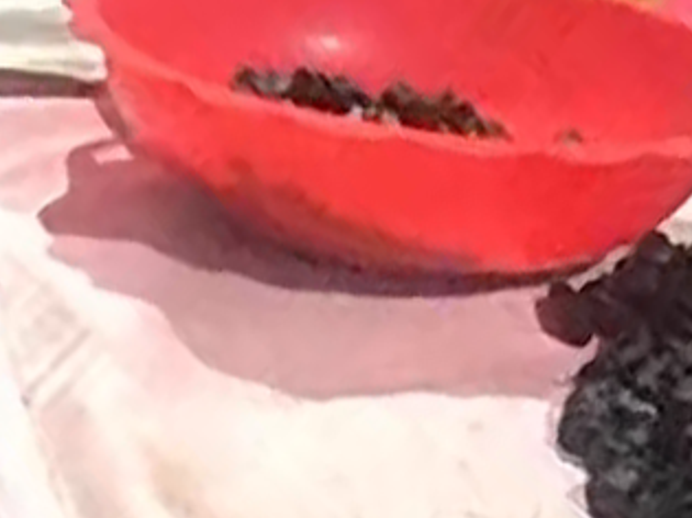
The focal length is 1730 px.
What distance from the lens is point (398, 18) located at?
68.8 cm

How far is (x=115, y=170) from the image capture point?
66.9 centimetres

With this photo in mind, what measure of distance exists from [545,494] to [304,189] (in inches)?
5.51

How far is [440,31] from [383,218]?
0.16m

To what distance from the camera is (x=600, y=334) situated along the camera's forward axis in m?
0.55

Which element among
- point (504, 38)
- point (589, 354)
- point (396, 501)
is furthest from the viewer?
point (504, 38)

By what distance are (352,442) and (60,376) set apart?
8.3 cm

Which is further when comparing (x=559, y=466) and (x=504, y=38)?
(x=504, y=38)

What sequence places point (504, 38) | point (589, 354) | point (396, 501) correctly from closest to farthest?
point (396, 501)
point (589, 354)
point (504, 38)

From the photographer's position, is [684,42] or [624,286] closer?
[624,286]

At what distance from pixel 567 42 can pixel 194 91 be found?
0.589ft

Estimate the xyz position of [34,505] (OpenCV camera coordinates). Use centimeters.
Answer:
(-7.4, 5.9, 41.1)

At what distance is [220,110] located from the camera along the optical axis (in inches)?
21.48

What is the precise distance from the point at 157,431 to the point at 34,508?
47 millimetres

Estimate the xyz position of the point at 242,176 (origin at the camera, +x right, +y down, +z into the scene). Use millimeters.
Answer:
(-33, -26, 554)

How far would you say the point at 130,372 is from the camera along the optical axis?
0.48 metres

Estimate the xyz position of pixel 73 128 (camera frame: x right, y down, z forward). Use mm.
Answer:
(-107, -51, 689)

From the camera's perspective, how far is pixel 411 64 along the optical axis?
26.00 inches

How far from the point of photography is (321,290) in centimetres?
58.2

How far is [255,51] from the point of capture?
680 mm

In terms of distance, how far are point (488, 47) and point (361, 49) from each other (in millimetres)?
51

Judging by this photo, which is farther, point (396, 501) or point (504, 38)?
point (504, 38)

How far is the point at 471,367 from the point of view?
0.54m
